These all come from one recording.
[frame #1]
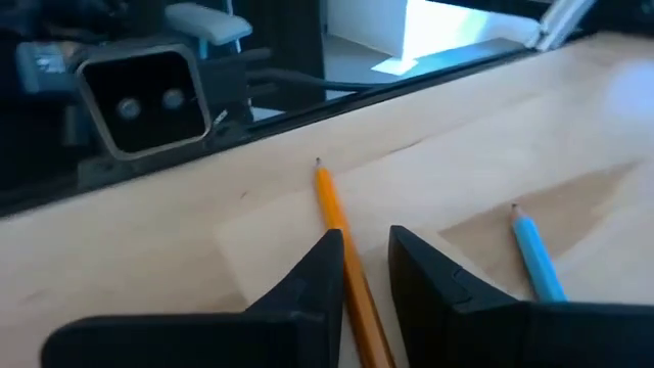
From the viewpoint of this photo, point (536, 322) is 37 mm away.
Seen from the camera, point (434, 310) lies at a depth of 65 mm.
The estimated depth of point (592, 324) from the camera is 35 mm.
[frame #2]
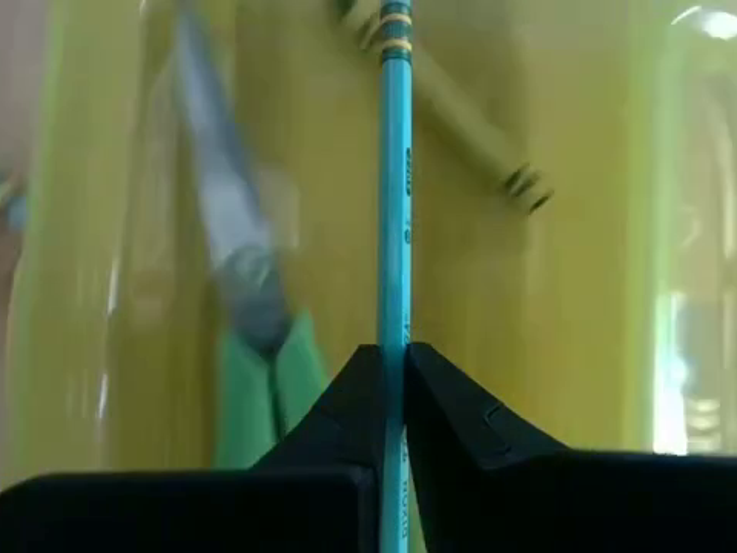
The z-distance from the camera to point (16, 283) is 131 mm.
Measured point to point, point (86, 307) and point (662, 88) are 194 mm apart.
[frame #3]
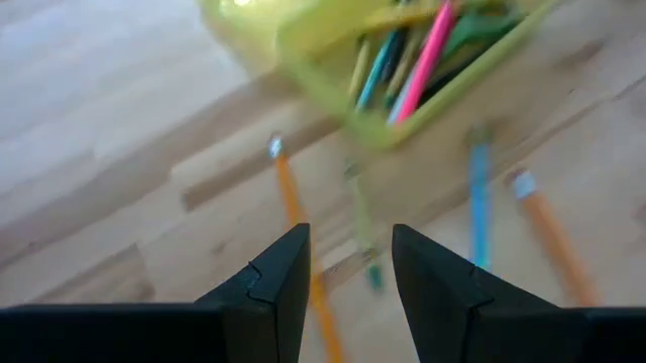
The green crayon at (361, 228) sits 218 mm from the camera.
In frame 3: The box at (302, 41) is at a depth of 290 mm.
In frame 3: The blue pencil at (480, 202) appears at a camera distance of 218 mm.
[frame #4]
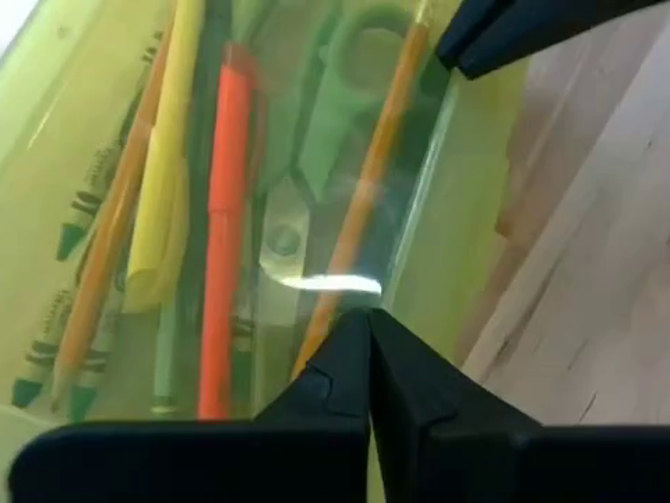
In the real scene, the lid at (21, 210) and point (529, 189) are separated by 175 mm, point to point.
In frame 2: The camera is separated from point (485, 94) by 159 mm.
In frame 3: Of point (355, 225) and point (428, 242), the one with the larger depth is point (355, 225).
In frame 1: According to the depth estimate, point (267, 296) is 64 mm from the camera.
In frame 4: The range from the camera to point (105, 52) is 160 mm.
